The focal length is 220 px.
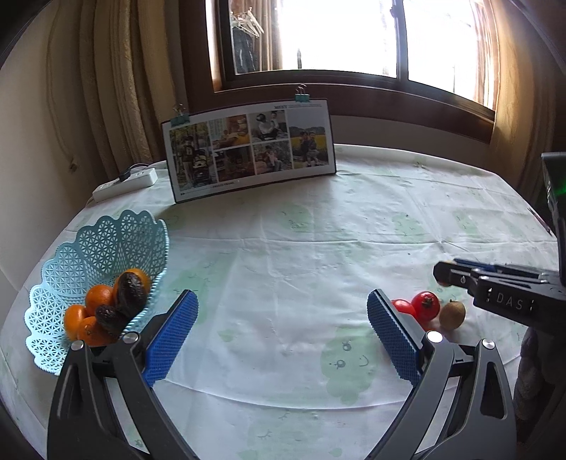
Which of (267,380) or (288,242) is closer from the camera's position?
(267,380)

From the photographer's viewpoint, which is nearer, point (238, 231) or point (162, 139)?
point (238, 231)

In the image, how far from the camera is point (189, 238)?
10.34 inches

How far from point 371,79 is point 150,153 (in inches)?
34.26

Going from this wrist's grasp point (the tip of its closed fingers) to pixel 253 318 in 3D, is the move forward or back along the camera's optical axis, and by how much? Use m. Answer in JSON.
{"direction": "forward", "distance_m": 0.042}

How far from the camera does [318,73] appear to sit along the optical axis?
0.66 m

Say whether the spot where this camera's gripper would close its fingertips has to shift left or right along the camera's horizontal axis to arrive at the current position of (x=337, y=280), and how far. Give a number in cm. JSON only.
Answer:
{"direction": "right", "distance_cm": 5.4}

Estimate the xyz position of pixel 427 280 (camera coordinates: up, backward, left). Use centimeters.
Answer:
(-5.0, -18.6, -15.3)

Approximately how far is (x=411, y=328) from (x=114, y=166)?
0.95 metres

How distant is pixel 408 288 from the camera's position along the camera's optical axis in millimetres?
182

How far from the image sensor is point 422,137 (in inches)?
24.59

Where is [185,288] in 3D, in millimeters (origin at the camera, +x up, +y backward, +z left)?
(-57, -200, 96)

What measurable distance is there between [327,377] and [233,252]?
6.39 inches

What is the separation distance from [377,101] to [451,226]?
56.8 centimetres

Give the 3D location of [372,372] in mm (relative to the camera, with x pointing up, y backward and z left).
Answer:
(-104, -126, -68)

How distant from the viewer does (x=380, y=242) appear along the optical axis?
0.24 m

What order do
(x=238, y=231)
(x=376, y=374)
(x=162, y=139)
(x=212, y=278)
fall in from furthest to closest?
(x=162, y=139)
(x=238, y=231)
(x=212, y=278)
(x=376, y=374)

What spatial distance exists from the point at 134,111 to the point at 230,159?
51.6 cm

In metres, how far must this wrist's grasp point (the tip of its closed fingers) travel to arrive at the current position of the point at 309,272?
0.08

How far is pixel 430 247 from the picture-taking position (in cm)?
22.1

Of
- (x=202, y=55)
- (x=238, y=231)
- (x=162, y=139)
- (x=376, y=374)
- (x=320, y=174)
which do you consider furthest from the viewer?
(x=202, y=55)

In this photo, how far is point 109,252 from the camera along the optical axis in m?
0.22

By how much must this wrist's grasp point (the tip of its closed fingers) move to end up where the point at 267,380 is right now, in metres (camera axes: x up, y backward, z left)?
(-0.072, 0.000, 0.009)

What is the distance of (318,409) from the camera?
0.11 m

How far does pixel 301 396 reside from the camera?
0.12 m

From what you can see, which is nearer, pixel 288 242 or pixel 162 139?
pixel 288 242

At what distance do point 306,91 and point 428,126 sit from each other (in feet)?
1.54
